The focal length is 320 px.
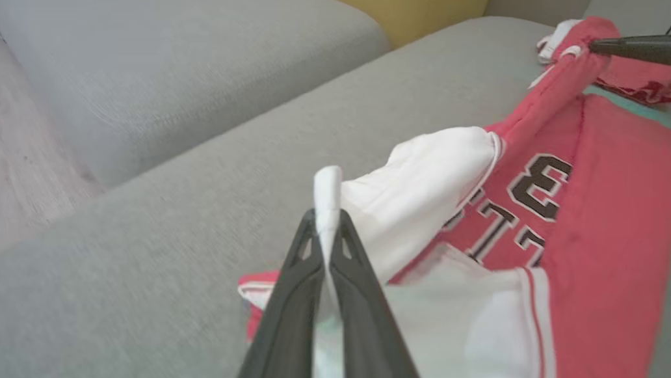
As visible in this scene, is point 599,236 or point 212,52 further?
point 212,52

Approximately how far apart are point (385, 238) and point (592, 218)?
0.620 ft

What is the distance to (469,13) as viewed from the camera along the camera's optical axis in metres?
0.726

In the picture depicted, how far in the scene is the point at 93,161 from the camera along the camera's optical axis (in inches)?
17.37

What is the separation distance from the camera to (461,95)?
354 mm

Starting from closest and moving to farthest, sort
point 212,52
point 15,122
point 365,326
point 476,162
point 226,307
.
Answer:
point 365,326, point 476,162, point 226,307, point 212,52, point 15,122

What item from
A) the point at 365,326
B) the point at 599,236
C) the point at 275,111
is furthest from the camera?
the point at 275,111

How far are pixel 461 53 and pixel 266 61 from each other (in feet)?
0.920

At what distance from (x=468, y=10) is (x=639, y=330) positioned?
2.422 feet

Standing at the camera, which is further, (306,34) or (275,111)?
(306,34)

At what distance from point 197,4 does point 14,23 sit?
435mm

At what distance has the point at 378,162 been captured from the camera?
0.271 m

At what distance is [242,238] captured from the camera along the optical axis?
0.719 ft

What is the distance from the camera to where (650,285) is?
19.4 centimetres

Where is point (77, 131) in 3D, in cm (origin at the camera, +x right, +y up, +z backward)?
(-37.9, 8.5, -44.6)

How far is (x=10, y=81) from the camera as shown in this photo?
3.487 feet

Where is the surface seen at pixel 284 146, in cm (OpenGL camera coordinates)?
(-4.8, 3.9, -29.4)

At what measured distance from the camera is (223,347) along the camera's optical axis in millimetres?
170

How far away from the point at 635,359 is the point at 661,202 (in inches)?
5.91

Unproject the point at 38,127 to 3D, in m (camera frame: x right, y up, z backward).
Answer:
(-0.888, 0.184, -0.891)

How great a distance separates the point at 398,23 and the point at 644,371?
678 millimetres

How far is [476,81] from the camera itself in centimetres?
37.9

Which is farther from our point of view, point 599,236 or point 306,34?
point 306,34
